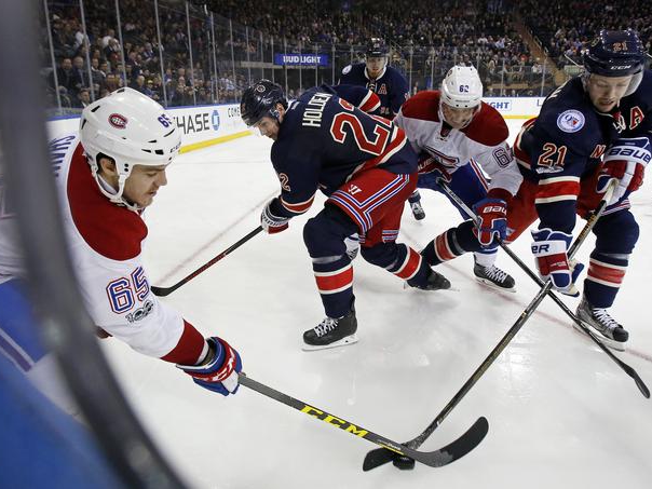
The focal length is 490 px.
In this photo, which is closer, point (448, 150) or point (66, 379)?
point (66, 379)

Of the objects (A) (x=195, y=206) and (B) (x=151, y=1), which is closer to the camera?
(A) (x=195, y=206)

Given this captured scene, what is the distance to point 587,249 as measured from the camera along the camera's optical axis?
295cm

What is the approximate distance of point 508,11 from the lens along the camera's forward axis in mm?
17355

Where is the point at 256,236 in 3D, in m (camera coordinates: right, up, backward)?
(-0.46, 0.05, -3.23)

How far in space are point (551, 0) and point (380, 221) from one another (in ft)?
62.3

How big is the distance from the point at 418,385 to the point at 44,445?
1.51 m

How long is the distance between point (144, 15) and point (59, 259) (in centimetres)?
751

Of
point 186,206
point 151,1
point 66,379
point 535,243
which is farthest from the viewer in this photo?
point 151,1

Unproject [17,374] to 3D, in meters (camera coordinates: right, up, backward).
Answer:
(-0.21, -0.09, -0.33)

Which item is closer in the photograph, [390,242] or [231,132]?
[390,242]

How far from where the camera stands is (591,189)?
1.99 m

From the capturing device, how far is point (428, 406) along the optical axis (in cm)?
159

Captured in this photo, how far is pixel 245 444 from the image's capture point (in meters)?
1.41

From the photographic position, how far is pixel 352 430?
4.37 feet

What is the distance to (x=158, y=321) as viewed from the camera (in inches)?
46.0

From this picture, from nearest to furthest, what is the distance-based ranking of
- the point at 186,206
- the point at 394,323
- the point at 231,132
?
the point at 394,323 → the point at 186,206 → the point at 231,132

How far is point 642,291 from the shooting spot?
238 cm

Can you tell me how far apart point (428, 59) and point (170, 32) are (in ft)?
20.6

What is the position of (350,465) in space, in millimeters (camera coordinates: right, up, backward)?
(68, -611, -1340)

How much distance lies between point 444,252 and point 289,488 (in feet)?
4.80

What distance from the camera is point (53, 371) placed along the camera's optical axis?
0.71 feet

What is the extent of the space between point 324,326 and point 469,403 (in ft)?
2.05
